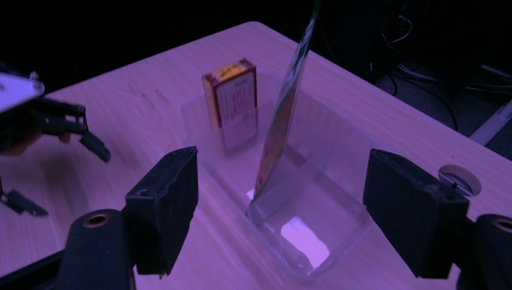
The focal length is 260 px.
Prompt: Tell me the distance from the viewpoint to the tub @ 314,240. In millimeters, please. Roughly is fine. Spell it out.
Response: two hundred ninety-three millimetres

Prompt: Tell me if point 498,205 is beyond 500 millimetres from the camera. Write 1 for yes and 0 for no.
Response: 0

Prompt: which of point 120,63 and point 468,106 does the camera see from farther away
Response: point 468,106

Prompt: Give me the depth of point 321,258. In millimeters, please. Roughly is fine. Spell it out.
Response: two hundred eighty millimetres

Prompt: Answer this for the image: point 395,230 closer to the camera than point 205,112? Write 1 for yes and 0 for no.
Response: 1

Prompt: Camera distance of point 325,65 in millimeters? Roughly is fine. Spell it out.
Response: five hundred twenty millimetres

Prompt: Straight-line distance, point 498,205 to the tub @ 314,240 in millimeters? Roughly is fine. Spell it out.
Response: two hundred thirty-one millimetres

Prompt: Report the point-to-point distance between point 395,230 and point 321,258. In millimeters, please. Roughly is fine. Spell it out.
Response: two hundred twenty-two millimetres

